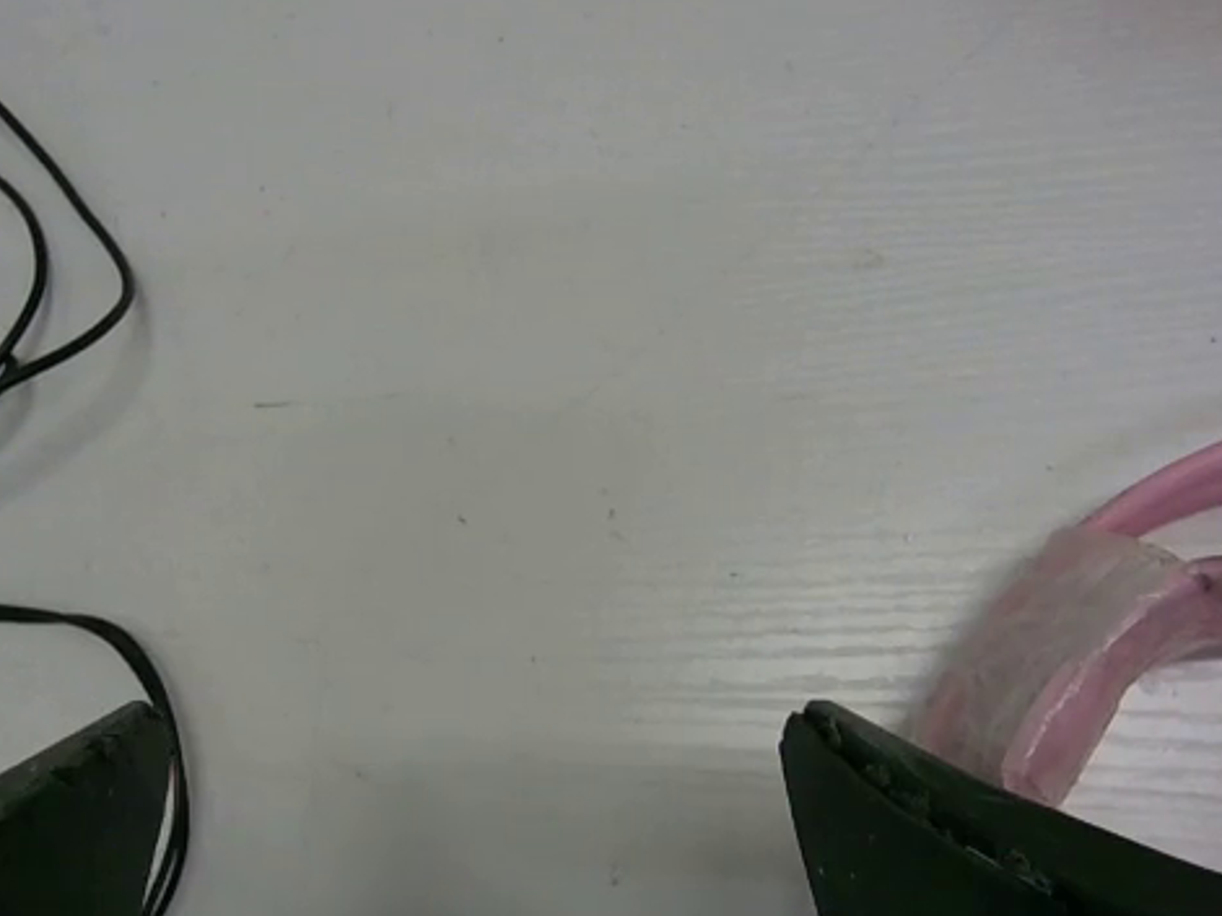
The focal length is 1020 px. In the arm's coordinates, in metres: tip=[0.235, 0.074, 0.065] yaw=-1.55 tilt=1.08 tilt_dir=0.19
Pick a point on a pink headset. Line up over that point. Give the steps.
Pink headset: at (1106, 608)
Spot straight below the gripper: (582, 744)
Offset right in the picture ≈ 0.095 m
Offset up in the picture ≈ 0.018 m
Picture right, in the arm's axes = (cos(yaw), sin(yaw)) = (cos(-1.55), sin(-1.55)) = (0.021, -1.000)
Picture up, in the arm's axes = (-sin(yaw), cos(yaw)) = (1.000, 0.021)
Move = offset right · picture right + offset up · picture up = 0.095 · (0.021, -1.000) + 0.018 · (1.000, 0.021) = (0.020, -0.095) m
New position = tip + move = (0.235, 0.074) + (0.020, -0.095) = (0.255, -0.021) m
Distance to move = √(0.020² + (-0.095)²) = 0.097 m
Already lined up (within 0.02 m)? 0.097 ≥ 0.02, so no
